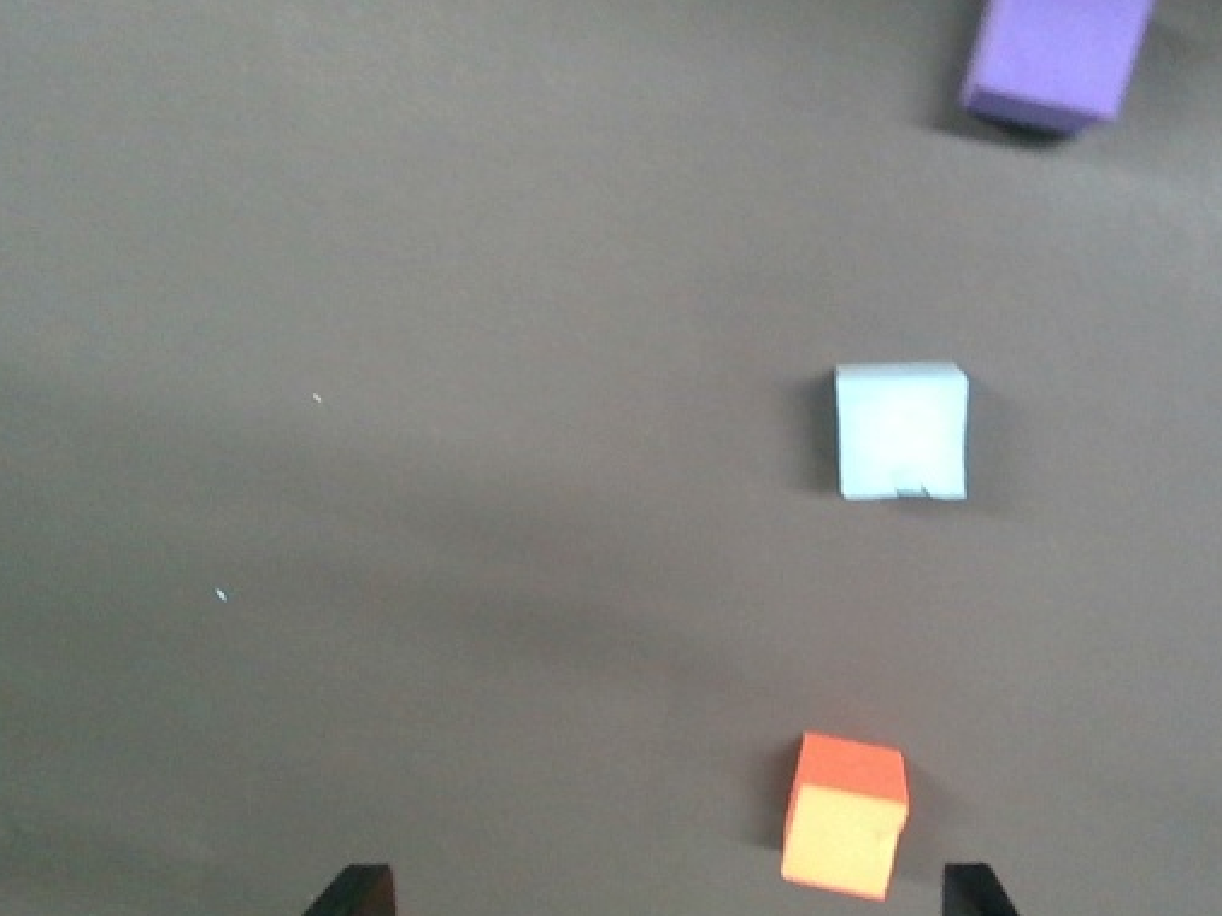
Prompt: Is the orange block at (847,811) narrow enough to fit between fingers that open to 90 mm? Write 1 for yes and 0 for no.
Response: 1

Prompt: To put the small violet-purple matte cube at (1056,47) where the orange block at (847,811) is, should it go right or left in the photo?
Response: left

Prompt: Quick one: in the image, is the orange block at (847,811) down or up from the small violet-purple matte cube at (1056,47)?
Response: down

